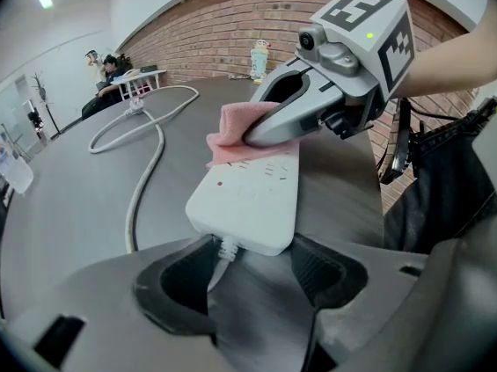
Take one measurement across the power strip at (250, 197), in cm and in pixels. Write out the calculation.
Actual size ~ 8.6 cm
Edge pixels: (192, 194), (296, 200)
Apparent size = sqrt((296 - 192)**2 + (200 - 194)**2) = 104 px
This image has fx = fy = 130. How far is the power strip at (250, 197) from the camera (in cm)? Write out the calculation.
Depth = focal length * actual size / apparent size = 130 * 8.6 / 104 = 10.8 cm
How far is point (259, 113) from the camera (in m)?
0.12
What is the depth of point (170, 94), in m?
0.40
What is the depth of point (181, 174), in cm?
15.2
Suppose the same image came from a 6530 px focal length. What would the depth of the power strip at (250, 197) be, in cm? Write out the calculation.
Depth = focal length * actual size / apparent size = 6530 * 8.6 / 104 = 540.0 cm
